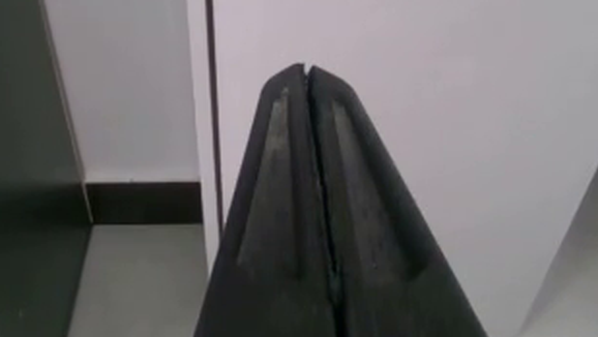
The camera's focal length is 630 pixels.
The 3D distance between the spot at (45, 122) and the spot at (333, 51) comes to thirty-eight centimetres.
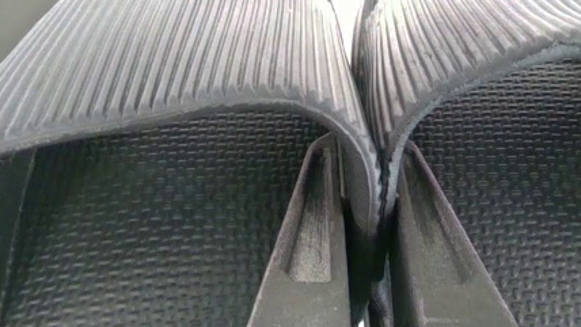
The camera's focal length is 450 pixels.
The 3D distance between the spot at (171, 185) and the spot at (133, 200) comes to one centimetre.
